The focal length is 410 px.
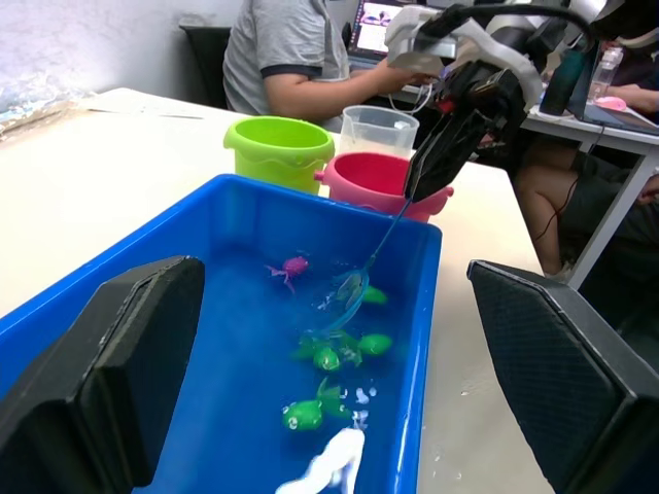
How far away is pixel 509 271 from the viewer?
0.275ft

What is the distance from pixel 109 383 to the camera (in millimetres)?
56

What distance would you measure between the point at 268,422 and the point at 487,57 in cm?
27.1

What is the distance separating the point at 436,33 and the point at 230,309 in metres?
0.237

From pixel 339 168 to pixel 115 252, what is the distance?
0.204 m

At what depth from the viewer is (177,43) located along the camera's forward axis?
90.4 centimetres

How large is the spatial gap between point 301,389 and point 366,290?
0.095m

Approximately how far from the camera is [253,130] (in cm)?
45.0

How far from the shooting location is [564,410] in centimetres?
6.4

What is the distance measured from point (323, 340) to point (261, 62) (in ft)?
2.487

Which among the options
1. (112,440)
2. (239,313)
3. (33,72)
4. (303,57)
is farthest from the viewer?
(303,57)

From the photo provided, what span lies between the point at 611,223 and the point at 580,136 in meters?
0.281

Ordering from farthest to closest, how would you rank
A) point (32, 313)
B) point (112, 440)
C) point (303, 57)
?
point (303, 57), point (32, 313), point (112, 440)

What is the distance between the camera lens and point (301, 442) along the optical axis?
206 mm

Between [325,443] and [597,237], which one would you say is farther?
[597,237]

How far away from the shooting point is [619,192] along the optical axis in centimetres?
109.2

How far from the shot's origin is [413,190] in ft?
1.020

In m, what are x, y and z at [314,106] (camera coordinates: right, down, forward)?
(-0.028, -0.301, 0.872)

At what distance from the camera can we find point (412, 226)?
28.4 cm

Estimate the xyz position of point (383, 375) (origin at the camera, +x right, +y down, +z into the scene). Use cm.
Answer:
(3.4, 7.9, 24.9)

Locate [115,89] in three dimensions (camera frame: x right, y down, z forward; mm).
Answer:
(-402, -300, 768)

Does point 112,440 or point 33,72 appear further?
point 33,72

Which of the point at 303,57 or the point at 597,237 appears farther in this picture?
the point at 597,237
